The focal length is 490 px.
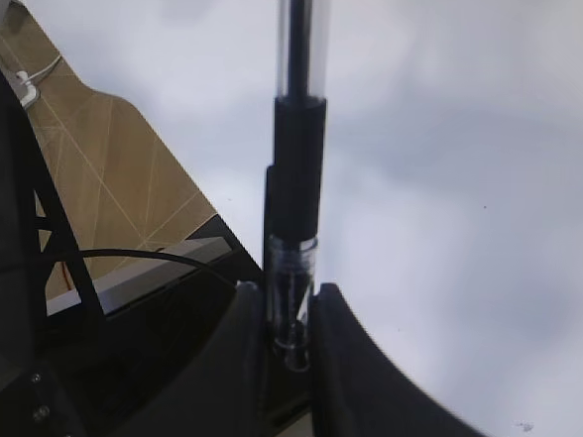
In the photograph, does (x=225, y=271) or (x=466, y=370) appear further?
(x=225, y=271)

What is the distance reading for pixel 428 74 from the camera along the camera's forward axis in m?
0.35

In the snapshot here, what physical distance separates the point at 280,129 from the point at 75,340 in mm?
535

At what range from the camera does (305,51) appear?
89 mm

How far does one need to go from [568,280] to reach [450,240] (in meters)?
0.07

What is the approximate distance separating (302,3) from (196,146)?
31.9 centimetres

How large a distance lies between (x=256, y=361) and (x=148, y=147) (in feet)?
4.40

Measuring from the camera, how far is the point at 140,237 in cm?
133.3

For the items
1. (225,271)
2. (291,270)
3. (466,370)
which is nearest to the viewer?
(291,270)

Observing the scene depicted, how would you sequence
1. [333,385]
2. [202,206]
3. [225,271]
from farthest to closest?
[202,206], [225,271], [333,385]

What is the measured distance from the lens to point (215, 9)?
39.8 centimetres

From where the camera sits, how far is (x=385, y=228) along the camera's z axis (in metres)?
0.35

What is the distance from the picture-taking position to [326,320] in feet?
0.32

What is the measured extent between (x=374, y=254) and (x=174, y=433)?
0.29 m

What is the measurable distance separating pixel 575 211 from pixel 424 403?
29.4 cm

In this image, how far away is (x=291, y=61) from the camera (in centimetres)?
9.0

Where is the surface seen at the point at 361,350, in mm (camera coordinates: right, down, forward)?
(12, 23, 87)

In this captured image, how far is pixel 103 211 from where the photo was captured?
137.0 cm

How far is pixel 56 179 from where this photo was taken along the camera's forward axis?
56.21 inches

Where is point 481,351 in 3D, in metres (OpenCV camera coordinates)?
(0.123, 0.086, 0.323)

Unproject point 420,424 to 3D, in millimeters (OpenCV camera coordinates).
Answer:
(17, 27, 66)

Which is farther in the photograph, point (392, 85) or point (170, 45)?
point (170, 45)

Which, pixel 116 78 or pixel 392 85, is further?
pixel 116 78
